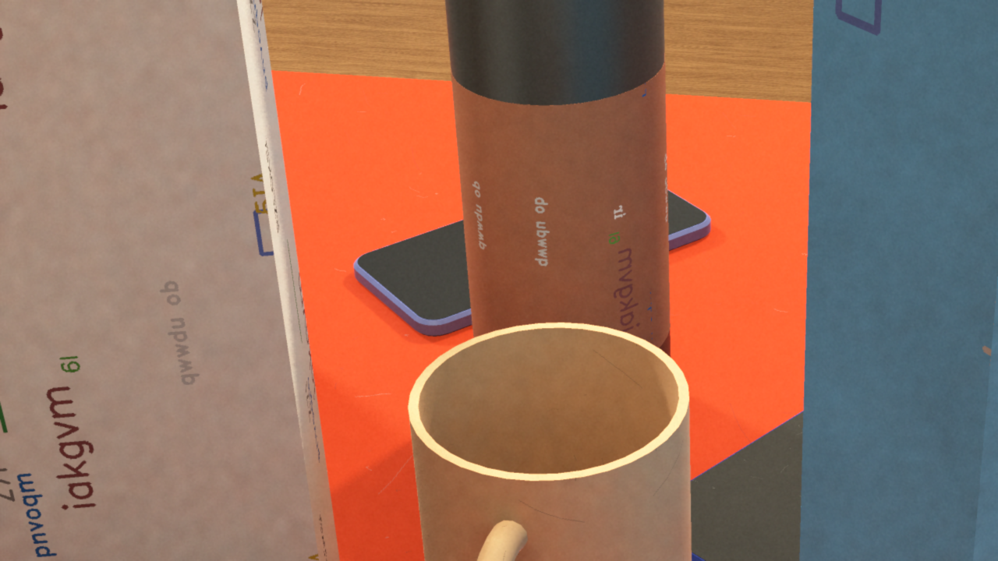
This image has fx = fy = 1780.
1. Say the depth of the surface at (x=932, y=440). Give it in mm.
368
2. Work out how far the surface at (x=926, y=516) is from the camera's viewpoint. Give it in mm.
378
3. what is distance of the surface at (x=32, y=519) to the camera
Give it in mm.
532
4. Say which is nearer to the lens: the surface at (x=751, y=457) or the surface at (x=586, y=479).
surface at (x=586, y=479)
